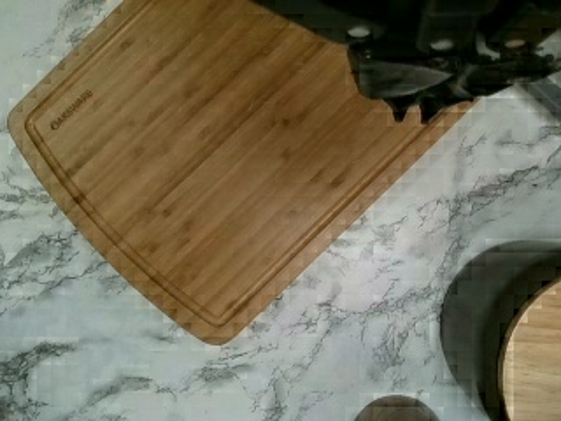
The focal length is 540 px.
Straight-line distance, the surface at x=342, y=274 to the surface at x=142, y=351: 199 millimeters.
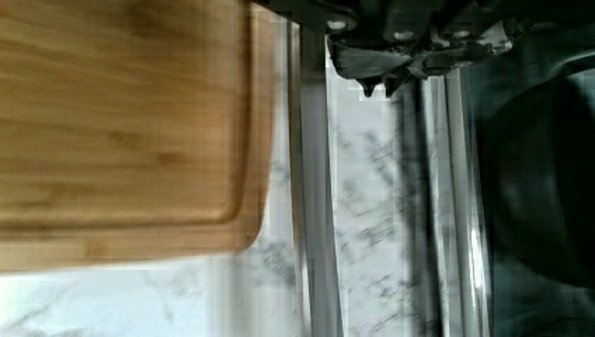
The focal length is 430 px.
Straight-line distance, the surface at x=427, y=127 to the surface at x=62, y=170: 266 millimeters.
